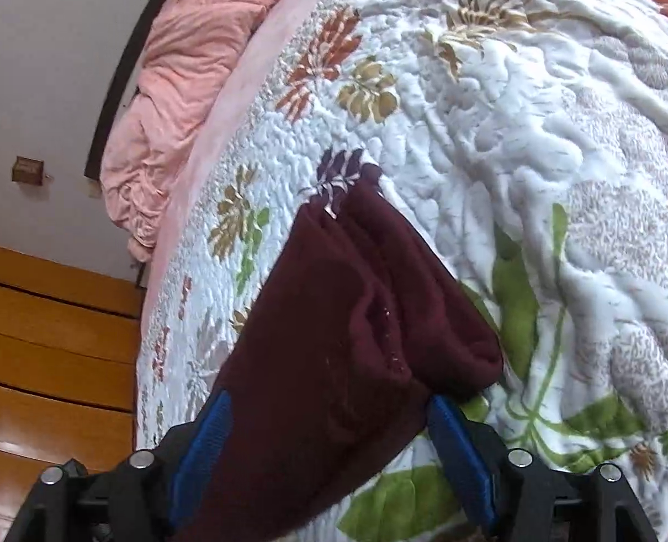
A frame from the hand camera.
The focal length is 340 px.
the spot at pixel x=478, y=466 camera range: 67 mm.
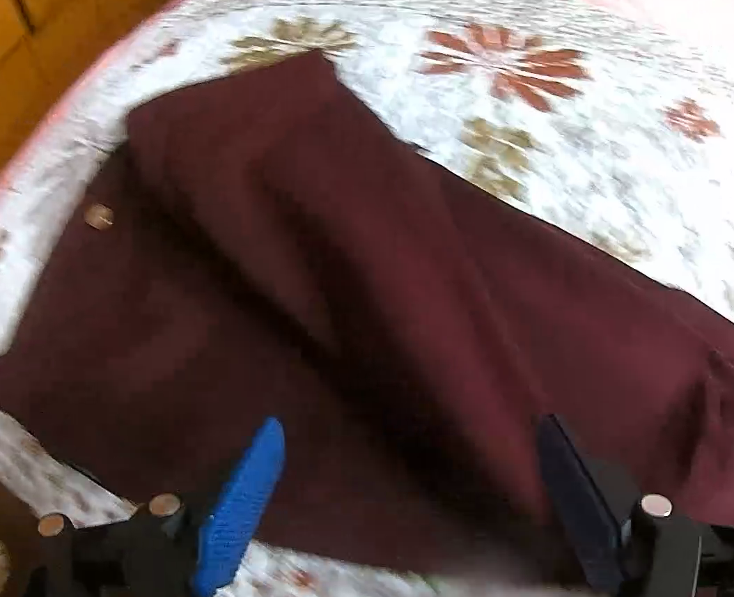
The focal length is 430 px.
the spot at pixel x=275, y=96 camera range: 275 mm.
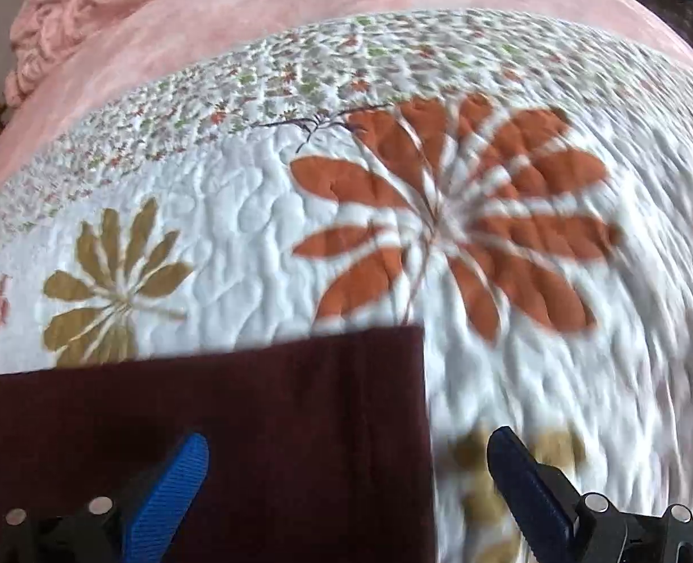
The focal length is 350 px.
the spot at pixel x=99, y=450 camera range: 126 mm.
